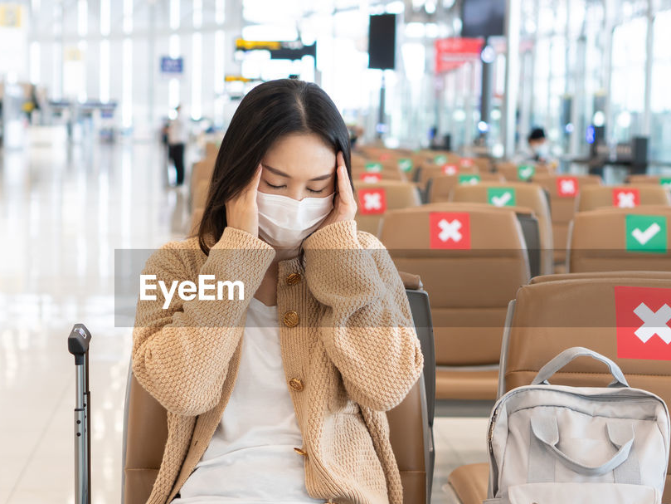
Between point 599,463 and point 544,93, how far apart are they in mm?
18911

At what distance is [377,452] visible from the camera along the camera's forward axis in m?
1.91

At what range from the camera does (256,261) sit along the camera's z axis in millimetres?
1880

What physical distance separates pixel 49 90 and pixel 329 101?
1988 inches

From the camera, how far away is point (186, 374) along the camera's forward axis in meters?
1.75

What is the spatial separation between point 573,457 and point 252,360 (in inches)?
22.1

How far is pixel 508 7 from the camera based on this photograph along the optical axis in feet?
51.0

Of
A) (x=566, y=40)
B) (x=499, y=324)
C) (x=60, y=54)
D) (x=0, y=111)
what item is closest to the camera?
(x=499, y=324)

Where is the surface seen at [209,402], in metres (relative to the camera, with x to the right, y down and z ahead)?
(-0.21, 0.25, 1.79)

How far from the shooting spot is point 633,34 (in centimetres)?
1534

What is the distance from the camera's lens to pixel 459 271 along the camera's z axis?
3619mm

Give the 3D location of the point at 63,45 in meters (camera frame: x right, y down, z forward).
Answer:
(-12.72, -9.66, 50.23)

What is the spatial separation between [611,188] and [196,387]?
4364mm

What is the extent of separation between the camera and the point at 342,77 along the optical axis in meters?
36.2

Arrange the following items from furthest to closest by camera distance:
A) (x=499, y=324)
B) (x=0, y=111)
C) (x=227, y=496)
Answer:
(x=0, y=111) > (x=499, y=324) > (x=227, y=496)

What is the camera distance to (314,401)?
181cm

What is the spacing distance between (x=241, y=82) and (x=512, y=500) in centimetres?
1389

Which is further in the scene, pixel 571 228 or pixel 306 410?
pixel 571 228

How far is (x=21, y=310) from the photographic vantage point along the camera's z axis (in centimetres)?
672

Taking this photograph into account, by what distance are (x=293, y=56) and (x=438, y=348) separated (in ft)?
22.3

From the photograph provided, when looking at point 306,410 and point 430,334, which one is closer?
point 306,410

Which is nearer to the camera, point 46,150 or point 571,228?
point 571,228

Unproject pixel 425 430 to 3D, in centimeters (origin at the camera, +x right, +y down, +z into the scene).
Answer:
(17, 33, 198)
